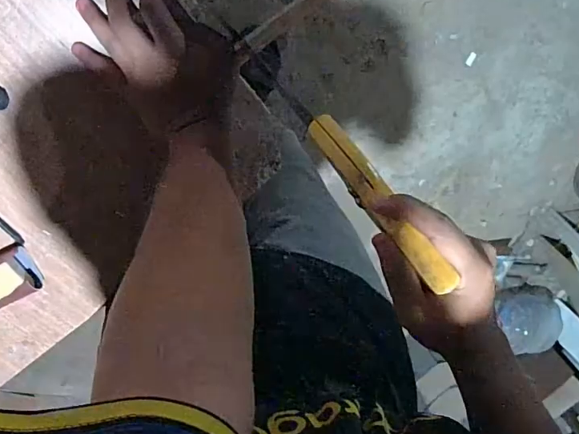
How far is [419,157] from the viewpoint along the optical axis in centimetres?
149.9

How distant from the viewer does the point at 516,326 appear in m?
1.684

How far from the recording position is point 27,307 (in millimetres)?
549

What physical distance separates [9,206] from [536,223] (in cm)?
181.1

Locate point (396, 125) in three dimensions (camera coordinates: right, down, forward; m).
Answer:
(0.313, -0.266, 1.406)

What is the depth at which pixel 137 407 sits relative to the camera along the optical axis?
0.201 metres

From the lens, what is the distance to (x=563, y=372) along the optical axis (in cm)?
179.6

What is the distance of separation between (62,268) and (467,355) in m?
0.443

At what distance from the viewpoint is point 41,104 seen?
0.429 meters

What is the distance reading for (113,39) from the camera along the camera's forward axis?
1.260ft

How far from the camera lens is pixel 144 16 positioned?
375mm

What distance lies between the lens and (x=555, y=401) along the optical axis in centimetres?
185.5

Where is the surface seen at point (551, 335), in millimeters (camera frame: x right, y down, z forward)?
(1099, 507, 1823)

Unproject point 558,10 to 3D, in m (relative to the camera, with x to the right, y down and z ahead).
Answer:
(0.870, -0.653, 1.313)
